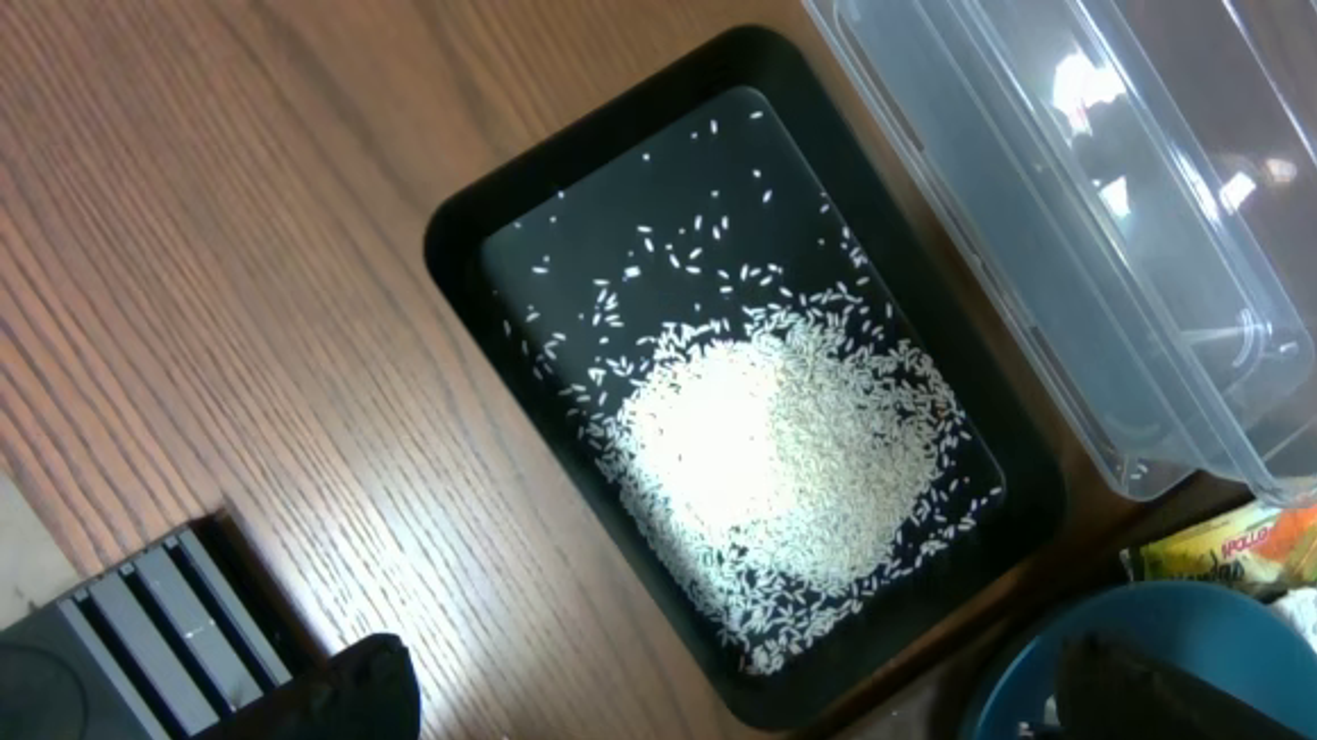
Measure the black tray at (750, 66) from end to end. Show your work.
Real size ≈ 28.9 cm
Edge pixels: (584, 120), (932, 625)
Size in the image = √((932 − 584)² + (625 − 120)²) = 613 px
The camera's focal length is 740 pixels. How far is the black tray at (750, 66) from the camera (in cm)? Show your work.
Depth = focal length × real size ÷ size in the image = 740 × 28.9 ÷ 613 = 34.9 cm
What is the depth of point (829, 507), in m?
0.359
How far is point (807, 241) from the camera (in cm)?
35.8
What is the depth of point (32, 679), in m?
0.301
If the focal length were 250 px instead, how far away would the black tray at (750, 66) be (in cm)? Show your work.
Depth = focal length × real size ÷ size in the image = 250 × 28.9 ÷ 613 = 11.8 cm
